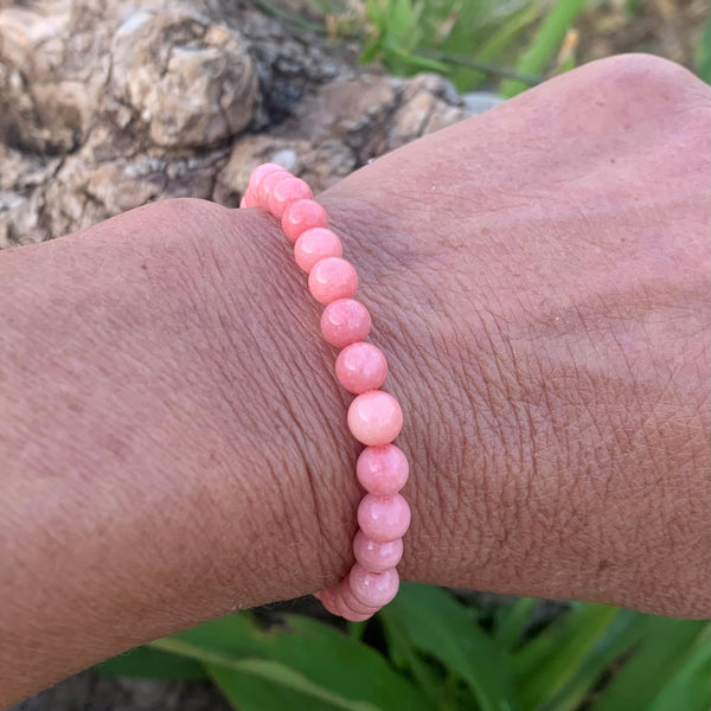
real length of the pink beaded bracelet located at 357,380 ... 61 millimeters
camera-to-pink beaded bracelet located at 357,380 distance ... 160 millimeters
